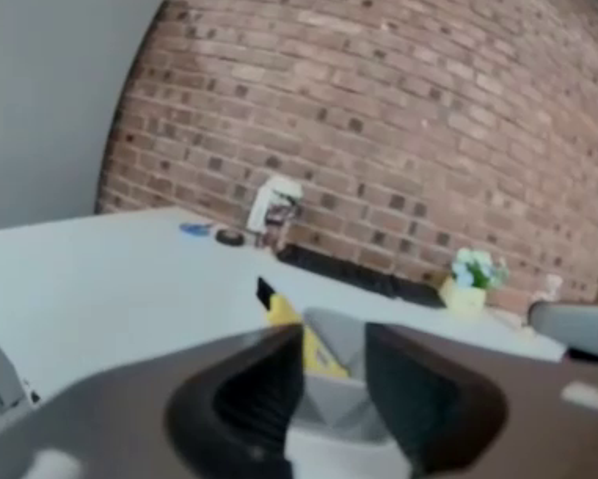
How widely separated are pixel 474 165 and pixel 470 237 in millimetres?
223

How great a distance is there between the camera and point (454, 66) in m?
0.500

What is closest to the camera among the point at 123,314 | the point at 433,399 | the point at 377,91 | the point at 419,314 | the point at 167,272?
the point at 433,399

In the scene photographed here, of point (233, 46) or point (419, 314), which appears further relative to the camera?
point (233, 46)

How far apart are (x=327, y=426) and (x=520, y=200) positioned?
2.733 feet

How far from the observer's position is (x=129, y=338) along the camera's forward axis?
0.735 feet

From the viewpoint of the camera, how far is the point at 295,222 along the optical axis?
67.0 cm

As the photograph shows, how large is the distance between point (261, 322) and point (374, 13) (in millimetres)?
854

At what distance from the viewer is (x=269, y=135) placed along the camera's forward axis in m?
0.626

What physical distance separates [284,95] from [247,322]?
58.7cm

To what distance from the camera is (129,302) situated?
0.891ft

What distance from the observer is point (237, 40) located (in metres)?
0.571

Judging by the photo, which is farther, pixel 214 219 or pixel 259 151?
pixel 214 219

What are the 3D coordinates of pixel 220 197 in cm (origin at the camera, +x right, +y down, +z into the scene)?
(-23.4, -12.2, 68.4)

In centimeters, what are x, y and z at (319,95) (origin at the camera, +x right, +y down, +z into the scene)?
(4.9, -40.1, 58.1)

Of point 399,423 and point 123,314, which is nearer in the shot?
point 399,423

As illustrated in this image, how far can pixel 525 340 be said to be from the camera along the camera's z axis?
1.380 feet

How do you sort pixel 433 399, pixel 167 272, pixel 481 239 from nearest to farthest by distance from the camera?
pixel 433 399 < pixel 167 272 < pixel 481 239

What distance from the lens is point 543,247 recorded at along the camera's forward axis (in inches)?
22.72

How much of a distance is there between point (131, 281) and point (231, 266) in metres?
0.188

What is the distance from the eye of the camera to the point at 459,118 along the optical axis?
537mm

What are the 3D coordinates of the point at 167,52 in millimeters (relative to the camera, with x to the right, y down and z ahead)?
(-466, -602, 606)

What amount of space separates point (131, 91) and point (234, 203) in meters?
0.565
